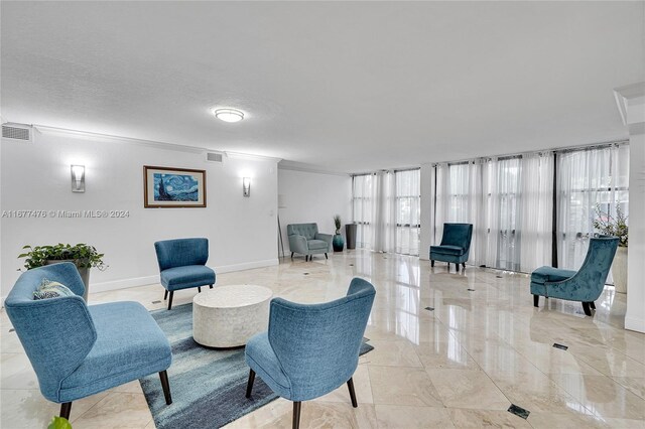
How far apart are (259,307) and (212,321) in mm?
457

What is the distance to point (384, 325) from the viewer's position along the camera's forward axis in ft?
11.5

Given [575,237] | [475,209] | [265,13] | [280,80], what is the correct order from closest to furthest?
[265,13] < [280,80] < [575,237] < [475,209]

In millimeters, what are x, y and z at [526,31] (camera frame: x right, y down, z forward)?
(1344, -1205, 1923)

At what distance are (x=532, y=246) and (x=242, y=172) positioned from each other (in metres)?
6.33

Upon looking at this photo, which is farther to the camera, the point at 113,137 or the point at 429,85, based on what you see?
the point at 113,137

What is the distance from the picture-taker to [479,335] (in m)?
3.21

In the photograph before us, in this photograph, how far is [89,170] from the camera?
460cm

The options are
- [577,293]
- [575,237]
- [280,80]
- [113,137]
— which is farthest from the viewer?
[575,237]

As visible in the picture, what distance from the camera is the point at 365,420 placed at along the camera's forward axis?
1.94 metres

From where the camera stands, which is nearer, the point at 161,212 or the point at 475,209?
the point at 161,212

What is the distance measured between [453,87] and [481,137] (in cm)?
242

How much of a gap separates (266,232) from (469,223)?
486 centimetres

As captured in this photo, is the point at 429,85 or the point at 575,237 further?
the point at 575,237

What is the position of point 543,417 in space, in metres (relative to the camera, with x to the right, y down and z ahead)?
(1.49, 1.37, 1.97)

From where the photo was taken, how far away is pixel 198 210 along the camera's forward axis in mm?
5742

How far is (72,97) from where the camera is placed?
308 cm

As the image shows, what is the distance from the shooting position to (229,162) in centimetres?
616

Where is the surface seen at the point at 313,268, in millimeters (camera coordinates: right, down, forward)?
(-196, 1234, 6684)

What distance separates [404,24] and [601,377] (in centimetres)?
319

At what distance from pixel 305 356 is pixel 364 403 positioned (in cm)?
87

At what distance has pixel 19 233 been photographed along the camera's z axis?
161 inches

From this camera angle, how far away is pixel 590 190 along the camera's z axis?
543 cm
